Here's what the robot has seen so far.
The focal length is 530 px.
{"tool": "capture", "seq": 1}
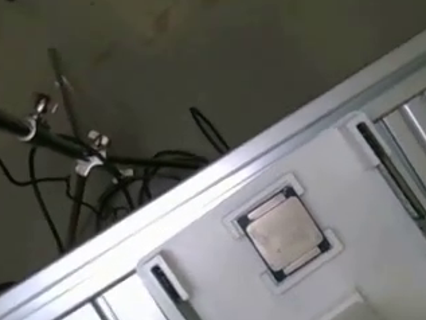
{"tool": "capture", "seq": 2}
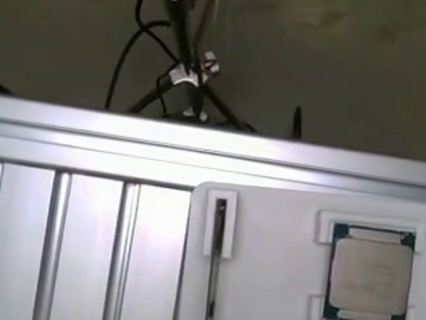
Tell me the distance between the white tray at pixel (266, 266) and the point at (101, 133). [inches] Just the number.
4.7

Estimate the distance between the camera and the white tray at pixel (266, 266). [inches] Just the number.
11.4

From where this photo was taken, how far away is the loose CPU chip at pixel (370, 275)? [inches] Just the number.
10.9

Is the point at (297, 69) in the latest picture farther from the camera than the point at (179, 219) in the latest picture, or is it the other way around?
point at (297, 69) in the latest picture

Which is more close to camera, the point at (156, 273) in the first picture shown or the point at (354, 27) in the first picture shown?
point at (156, 273) in the first picture shown

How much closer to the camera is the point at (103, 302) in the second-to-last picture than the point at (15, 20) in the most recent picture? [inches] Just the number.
32.0

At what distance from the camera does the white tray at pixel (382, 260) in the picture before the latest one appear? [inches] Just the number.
14.4

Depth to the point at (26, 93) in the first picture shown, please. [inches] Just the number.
49.6

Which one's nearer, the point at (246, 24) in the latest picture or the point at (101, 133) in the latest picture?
point at (101, 133) in the latest picture

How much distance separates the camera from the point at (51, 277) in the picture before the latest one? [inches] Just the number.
14.7

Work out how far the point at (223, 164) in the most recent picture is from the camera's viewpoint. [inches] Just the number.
12.0

